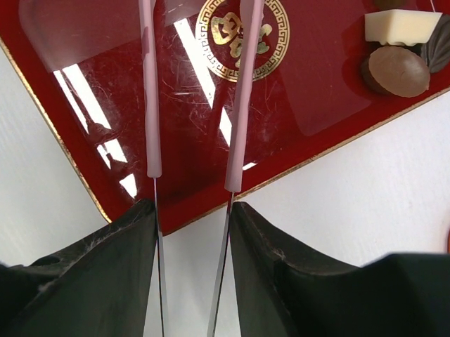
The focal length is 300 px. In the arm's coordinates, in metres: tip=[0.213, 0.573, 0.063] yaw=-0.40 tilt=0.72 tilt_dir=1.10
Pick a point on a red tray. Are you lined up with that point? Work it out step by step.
Red tray: at (69, 40)
Going straight down, the gripper lands at: (189, 186)
Offset right in the image: about -0.069 m
Offset up in the image: about 0.085 m
Image right, in the arm's axes = (cos(yaw), sin(yaw)) = (cos(-0.40), sin(-0.40)) = (0.921, -0.389)
Image up, in the arm's axes = (-sin(yaw), cos(yaw)) = (0.389, 0.921)
Move = offset right * image right + offset up * image up = -0.069 * (0.921, -0.389) + 0.085 * (0.389, 0.921) = (-0.030, 0.105) m
Goal = tip + move = (0.213, 0.573) + (-0.030, 0.105) = (0.183, 0.678) m
Length of the move = sqrt((-0.030)^2 + 0.105^2) = 0.109 m
Lined up (within 0.02 m)? 0.109 >= 0.02, so no
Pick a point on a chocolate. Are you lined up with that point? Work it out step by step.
Chocolate: at (437, 50)
Going straight down, the gripper lands at: (189, 186)
Offset right in the image: about 0.139 m
Offset up in the image: about 0.080 m
Image right, in the arm's axes = (cos(yaw), sin(yaw)) = (cos(-0.40), sin(-0.40)) = (0.921, -0.389)
Image up, in the arm's axes = (-sin(yaw), cos(yaw)) = (0.389, 0.921)
Move = offset right * image right + offset up * image up = 0.139 * (0.921, -0.389) + 0.080 * (0.389, 0.921) = (0.159, 0.020) m
Goal = tip + move = (0.213, 0.573) + (0.159, 0.020) = (0.372, 0.593) m
Length of the move = sqrt(0.159^2 + 0.020^2) = 0.160 m
Lined up (within 0.02 m)? 0.160 >= 0.02, so no
